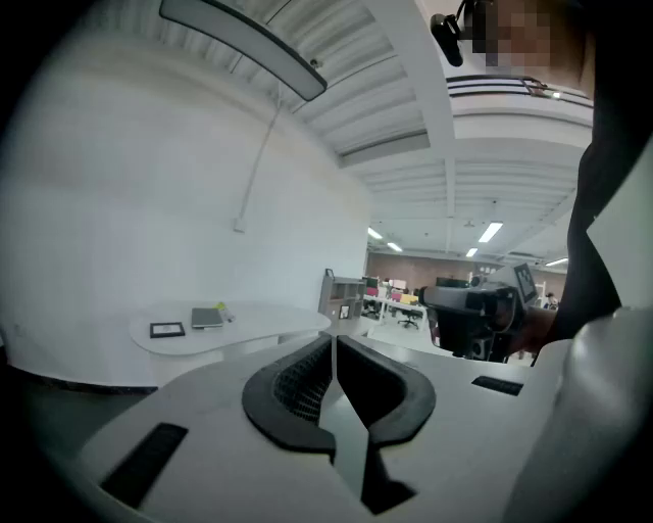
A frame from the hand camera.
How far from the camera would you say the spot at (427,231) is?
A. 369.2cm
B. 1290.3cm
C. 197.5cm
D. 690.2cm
A.
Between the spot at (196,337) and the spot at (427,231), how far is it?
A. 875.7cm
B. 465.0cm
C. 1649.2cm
B.
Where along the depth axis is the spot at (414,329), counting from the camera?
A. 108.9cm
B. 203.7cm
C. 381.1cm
C.
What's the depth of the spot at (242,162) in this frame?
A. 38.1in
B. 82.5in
A.
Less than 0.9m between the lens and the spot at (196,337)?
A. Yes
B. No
A.
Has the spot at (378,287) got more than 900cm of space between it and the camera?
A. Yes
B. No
B.
